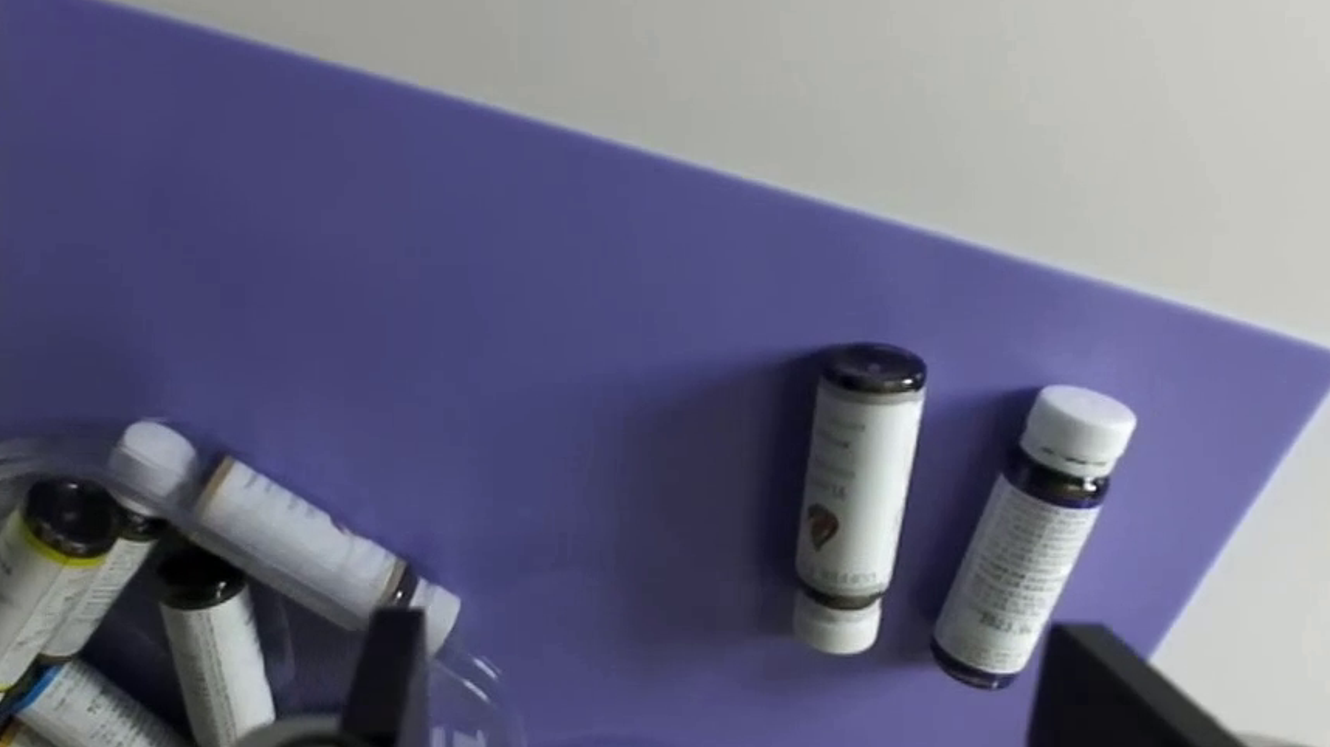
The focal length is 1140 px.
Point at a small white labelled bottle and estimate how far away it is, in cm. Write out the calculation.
Position in the image: (1051, 485)
Edge pixels: (967, 684), (1093, 391)
Size in pixels = √((1093 - 967)² + (684 - 391)²) = 319 px
True size ≈ 8.0 cm
Depth = focal length · true size / size in pixels = 1140 · 8.0 / 319 = 28.6 cm
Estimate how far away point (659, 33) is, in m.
0.244
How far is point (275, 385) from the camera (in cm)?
29.3
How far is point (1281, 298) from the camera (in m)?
0.263
